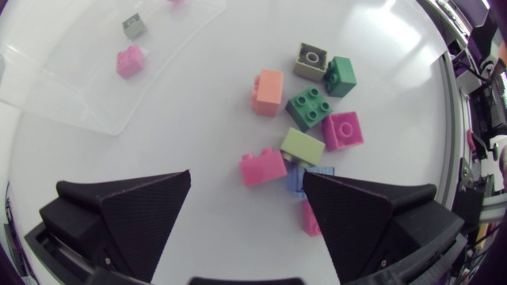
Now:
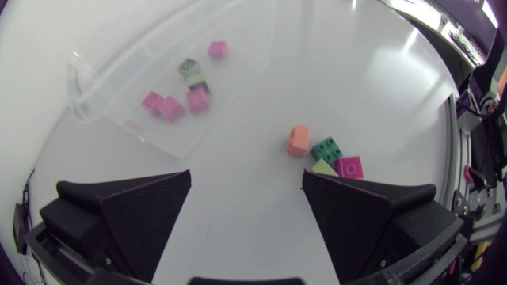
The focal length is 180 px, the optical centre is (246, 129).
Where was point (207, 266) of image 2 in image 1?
[171, 270]
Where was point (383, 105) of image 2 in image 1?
[375, 51]
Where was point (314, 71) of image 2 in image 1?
[285, 9]
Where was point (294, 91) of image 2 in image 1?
[259, 31]
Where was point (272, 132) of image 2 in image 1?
[230, 84]
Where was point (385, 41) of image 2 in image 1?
out of view
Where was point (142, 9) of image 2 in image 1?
out of view
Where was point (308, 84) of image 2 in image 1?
[277, 23]
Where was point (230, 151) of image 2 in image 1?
[176, 116]
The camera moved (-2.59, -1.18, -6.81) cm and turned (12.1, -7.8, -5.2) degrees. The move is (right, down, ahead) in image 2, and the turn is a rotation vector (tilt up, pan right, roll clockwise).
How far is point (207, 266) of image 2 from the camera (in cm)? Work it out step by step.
Match in image 1: (171, 270)
Lens distortion: too large to triangulate
Depth by eye ≈ 17.5 cm
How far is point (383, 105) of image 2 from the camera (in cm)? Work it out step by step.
Match in image 1: (375, 51)
Lens distortion: too large to triangulate
Depth by eye ≈ 25.4 cm
